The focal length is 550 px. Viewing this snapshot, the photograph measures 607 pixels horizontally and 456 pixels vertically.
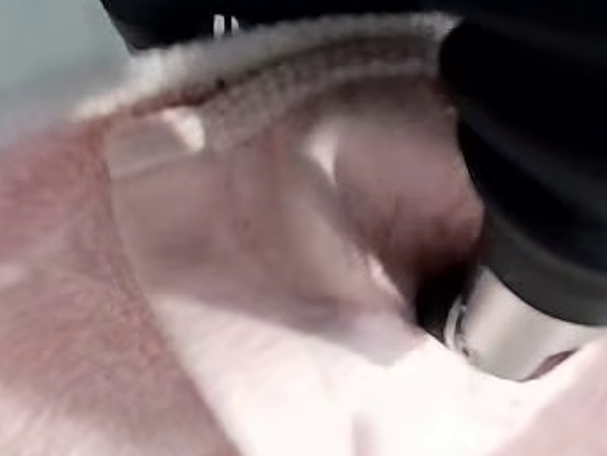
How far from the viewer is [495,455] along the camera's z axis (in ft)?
0.479

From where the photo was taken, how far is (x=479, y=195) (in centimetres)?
7.6

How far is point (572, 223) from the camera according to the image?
6.4cm

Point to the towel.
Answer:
[303, 371]

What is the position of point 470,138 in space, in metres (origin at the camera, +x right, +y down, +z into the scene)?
(0.023, -0.012, 0.074)

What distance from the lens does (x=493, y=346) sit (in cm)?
9.9

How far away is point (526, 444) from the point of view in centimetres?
14.7

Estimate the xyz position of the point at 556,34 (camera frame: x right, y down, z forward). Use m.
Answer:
(0.024, -0.018, 0.052)

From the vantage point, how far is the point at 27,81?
192 millimetres

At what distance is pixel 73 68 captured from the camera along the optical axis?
0.186 meters

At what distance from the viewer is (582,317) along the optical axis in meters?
0.079
